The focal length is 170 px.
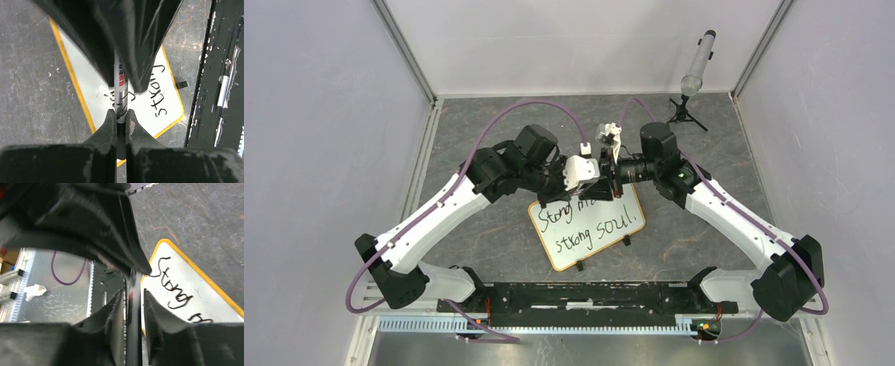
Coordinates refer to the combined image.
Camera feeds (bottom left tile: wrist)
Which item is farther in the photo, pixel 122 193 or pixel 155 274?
pixel 155 274

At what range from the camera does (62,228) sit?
0.096 metres

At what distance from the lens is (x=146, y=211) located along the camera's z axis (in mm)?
561

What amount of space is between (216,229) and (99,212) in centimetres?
41.5

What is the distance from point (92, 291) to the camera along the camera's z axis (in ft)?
1.725

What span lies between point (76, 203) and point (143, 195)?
0.594m

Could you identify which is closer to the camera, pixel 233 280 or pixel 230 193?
pixel 233 280

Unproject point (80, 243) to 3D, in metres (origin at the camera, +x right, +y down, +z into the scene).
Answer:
(-0.029, -0.021, 0.117)

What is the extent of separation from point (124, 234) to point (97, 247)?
0.098ft

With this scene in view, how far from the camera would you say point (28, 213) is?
0.084 metres

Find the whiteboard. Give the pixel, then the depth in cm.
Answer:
(192, 293), 24.0 cm

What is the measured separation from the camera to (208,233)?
0.416 m

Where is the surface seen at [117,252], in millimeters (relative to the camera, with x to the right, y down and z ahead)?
(-3, -18, 131)

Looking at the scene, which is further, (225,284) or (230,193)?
(230,193)

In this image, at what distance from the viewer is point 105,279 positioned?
51.9 centimetres

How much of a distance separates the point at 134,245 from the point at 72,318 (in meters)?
0.430

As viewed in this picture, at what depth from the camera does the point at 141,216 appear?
56.3 cm

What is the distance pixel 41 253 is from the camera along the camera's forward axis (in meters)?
0.773
